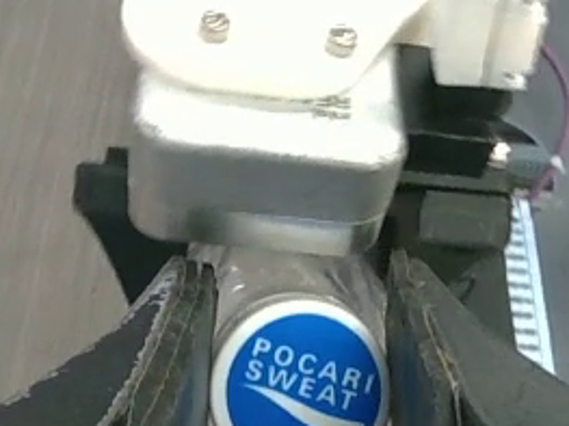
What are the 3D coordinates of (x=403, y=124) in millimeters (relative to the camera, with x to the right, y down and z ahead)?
(18, -14, 128)

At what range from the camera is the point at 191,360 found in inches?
4.47

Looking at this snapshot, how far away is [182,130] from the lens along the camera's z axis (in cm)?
12.4

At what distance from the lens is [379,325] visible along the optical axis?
0.141 metres

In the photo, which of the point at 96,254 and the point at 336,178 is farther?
the point at 96,254

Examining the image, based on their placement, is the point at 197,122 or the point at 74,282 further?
the point at 74,282

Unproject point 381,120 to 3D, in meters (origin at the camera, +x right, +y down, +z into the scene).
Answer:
(0.015, -0.014, 0.126)

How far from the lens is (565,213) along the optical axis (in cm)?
60.2

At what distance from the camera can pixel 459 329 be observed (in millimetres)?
103

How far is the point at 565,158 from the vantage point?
628mm

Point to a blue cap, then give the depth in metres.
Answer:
(299, 388), 0.132 metres

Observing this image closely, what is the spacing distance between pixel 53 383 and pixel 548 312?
51.0 cm

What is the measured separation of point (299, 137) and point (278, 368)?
36 millimetres

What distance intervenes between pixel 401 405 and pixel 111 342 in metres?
0.040

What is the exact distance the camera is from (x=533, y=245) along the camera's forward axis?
58.4 cm

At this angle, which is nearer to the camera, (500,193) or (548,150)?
(500,193)

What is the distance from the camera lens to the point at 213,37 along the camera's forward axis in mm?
130

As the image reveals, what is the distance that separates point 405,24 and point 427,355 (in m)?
0.061
